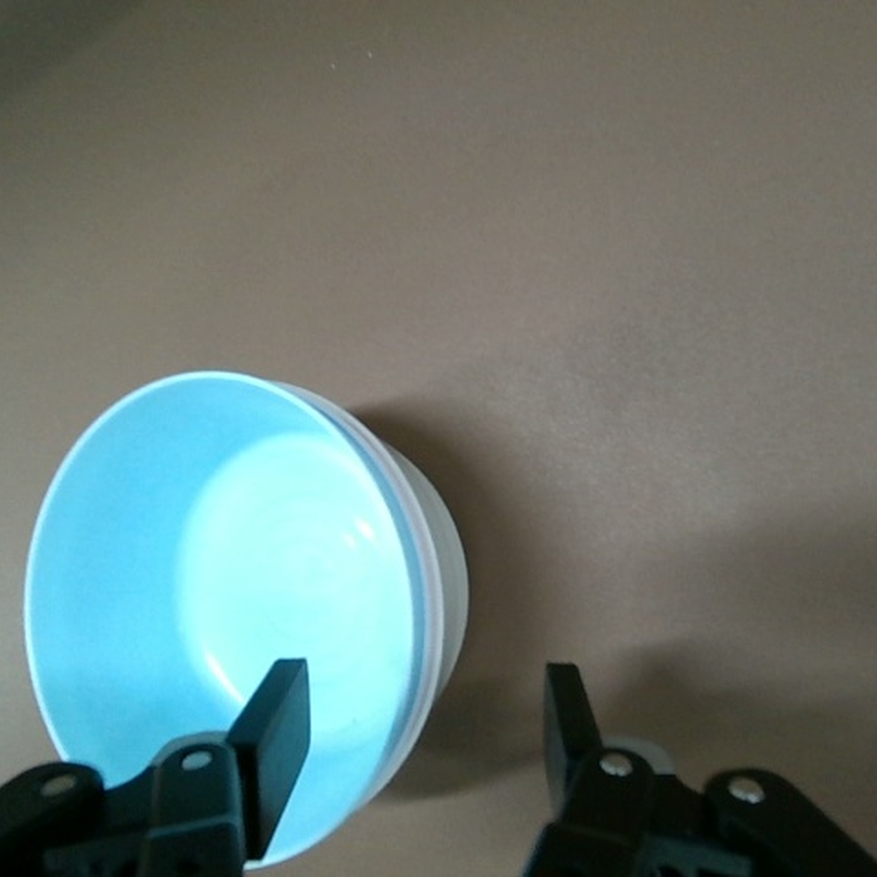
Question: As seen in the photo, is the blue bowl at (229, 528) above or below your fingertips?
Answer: Above.

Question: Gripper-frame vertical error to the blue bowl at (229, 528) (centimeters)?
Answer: 2.5 cm up.

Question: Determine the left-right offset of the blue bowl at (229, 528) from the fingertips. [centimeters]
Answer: 6.7 cm to the left.

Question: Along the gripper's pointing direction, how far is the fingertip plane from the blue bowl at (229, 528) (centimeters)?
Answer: Approximately 6.5 cm.

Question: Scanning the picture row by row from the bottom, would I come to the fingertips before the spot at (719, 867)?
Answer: No.

